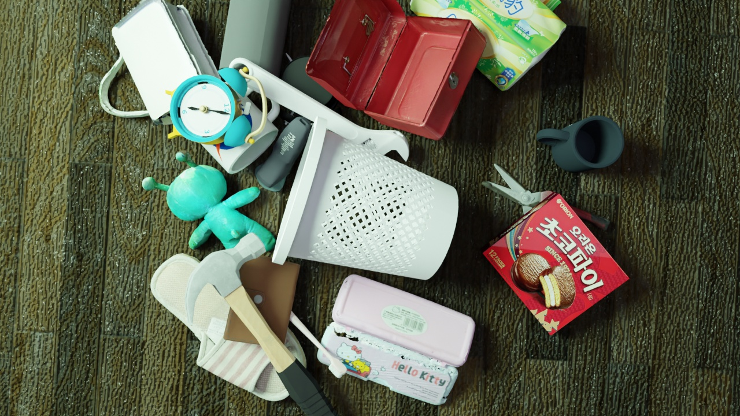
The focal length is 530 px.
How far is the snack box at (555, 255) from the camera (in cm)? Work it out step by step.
Edges: (519, 219), (589, 308)
True size ≈ 16.2 cm
Size in pixels = √((589 - 519)² + (308 - 219)²) = 113 px
Distance = focal length · true size / size in pixels = 530 · 16.2 / 113 = 76.0 cm
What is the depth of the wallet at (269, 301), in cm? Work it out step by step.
Edges: (269, 256), (250, 343)
True size ≈ 12.3 cm
Size in pixels = √((269 - 250)² + (343 - 256)²) = 89 px
Distance = focal length · true size / size in pixels = 530 · 12.3 / 89 = 73.2 cm
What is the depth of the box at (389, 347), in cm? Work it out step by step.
Edges: (331, 313), (465, 362)
True size ≈ 20.2 cm
Size in pixels = √((465 - 331)² + (362 - 313)²) = 143 px
Distance = focal length · true size / size in pixels = 530 · 20.2 / 143 = 74.9 cm
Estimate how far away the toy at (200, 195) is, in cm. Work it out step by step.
Edges: (144, 189), (259, 189)
True size ≈ 16.2 cm
Size in pixels = 259 - 144 = 115 px
Distance = focal length · true size / size in pixels = 530 · 16.2 / 115 = 74.7 cm
